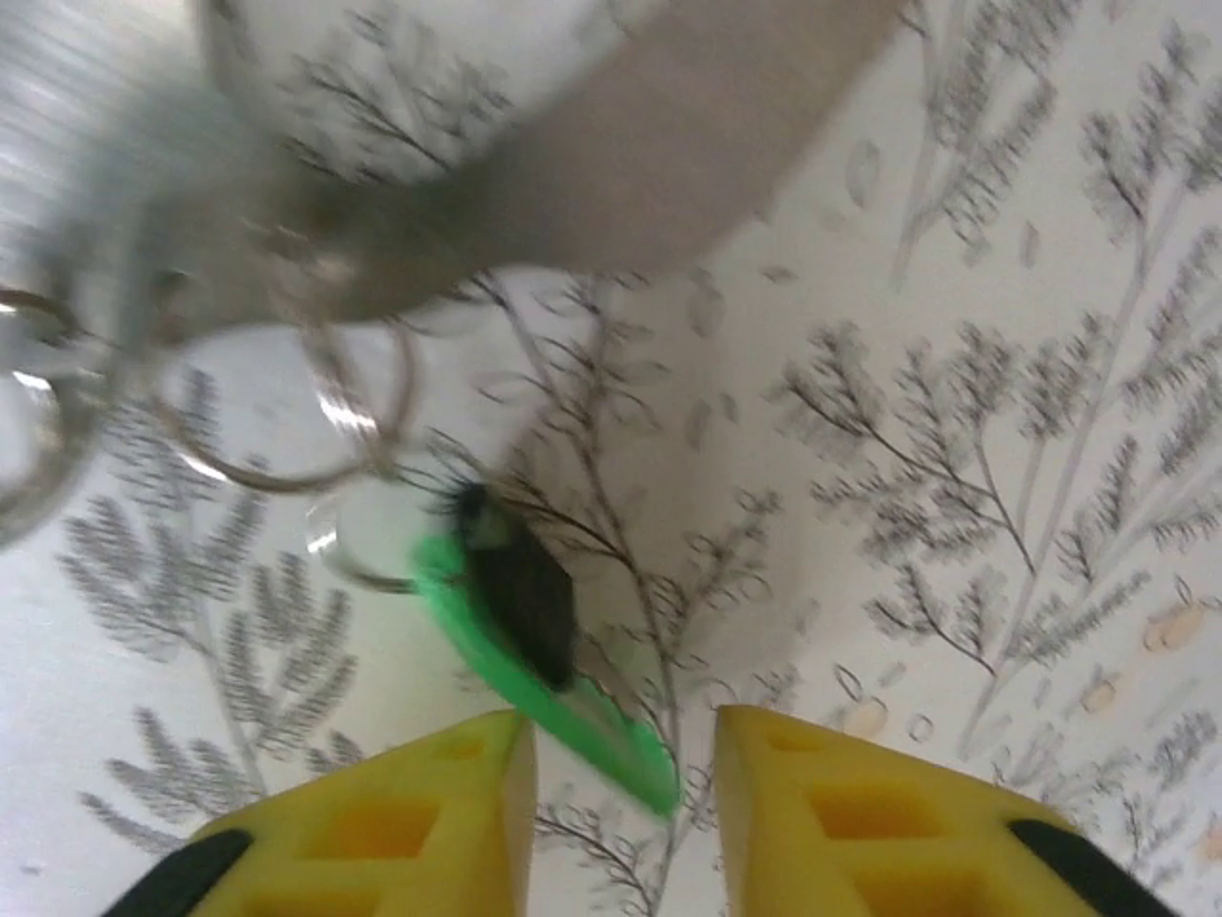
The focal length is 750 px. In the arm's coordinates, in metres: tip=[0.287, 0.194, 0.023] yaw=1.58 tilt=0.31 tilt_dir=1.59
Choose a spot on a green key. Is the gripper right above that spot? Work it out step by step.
Green key: pixel (594, 725)
Where the gripper would land: (611, 710)
Error right in the picture: about -0.002 m
Error up in the picture: about 0.000 m
Picture right, in the arm's axes = (cos(yaw), sin(yaw)) = (cos(1.58), sin(1.58)) = (-0.009, 1.000)
Picture up, in the arm's axes = (-sin(yaw), cos(yaw)) = (-1.000, -0.009)
Move = error right * picture right + error up * picture up = -0.002 * (-0.009, 1.000) + 0.000 * (-1.000, -0.009) = (0.000, -0.002) m
Goal = tip + move = (0.287, 0.194) + (0.000, -0.002) = (0.287, 0.192) m
Length of the move = sqrt(0.000^2 + (-0.002)^2) = 0.002 m
Lined up (within 0.02 m)? 0.002 < 0.02, so yes
